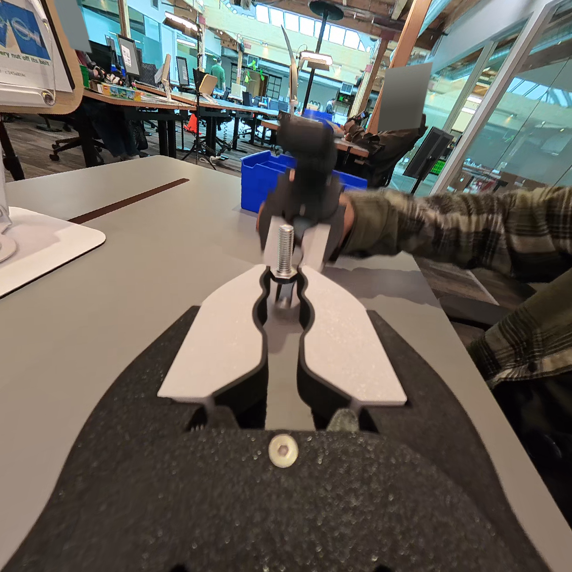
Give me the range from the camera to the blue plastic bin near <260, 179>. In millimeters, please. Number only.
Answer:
495
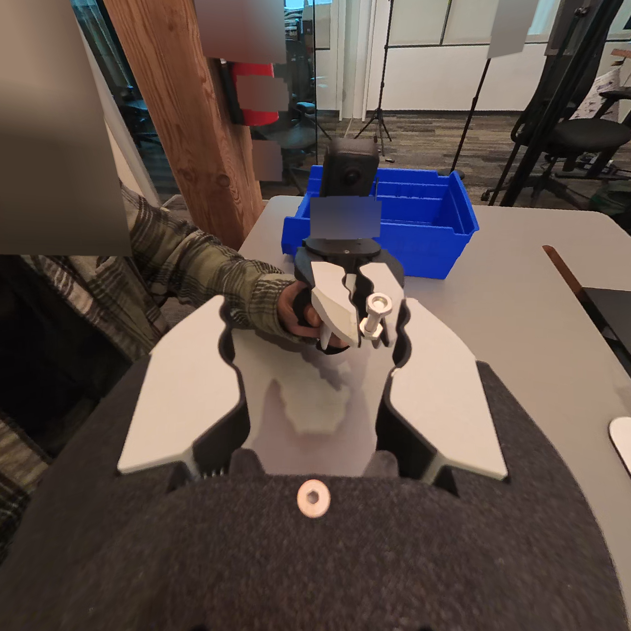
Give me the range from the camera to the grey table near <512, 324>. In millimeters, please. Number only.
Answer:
385
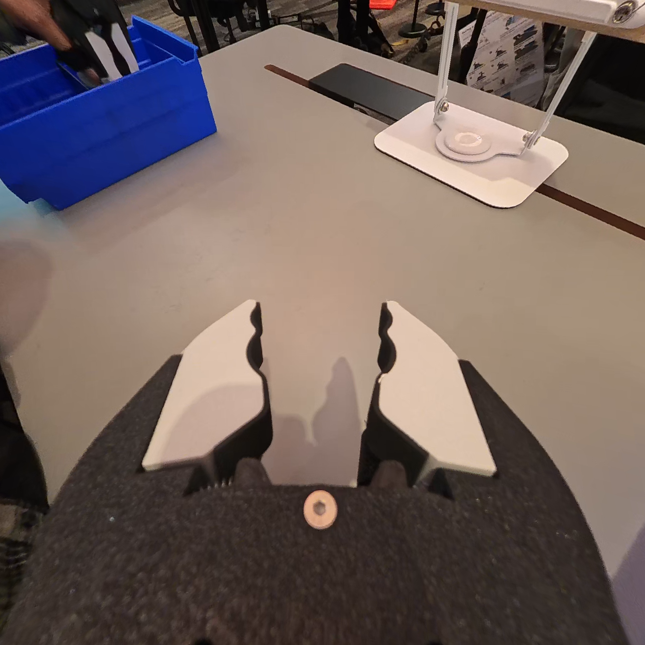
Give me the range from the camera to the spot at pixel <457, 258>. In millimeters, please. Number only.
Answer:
299
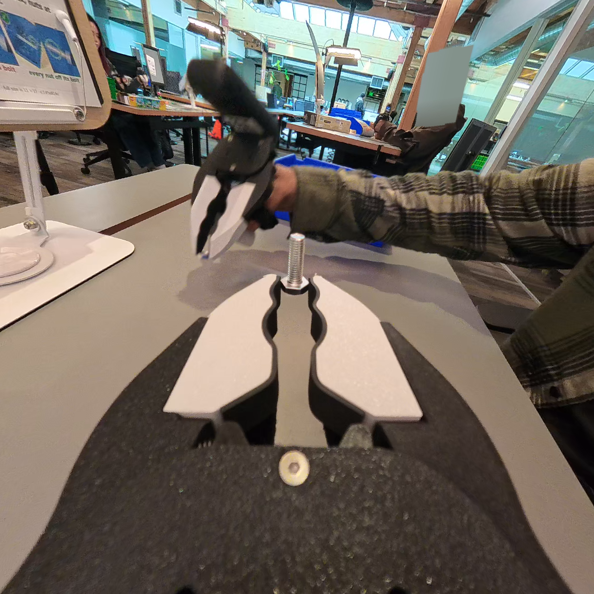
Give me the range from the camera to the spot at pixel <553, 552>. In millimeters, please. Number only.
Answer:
169
